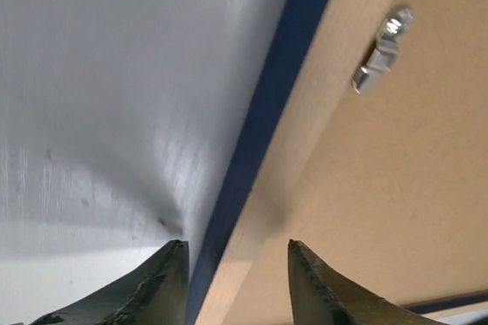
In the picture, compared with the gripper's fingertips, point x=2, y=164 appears higher.
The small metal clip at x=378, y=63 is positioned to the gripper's right.
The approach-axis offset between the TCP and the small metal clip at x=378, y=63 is 17 mm.
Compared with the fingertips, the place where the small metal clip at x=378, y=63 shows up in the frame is higher.
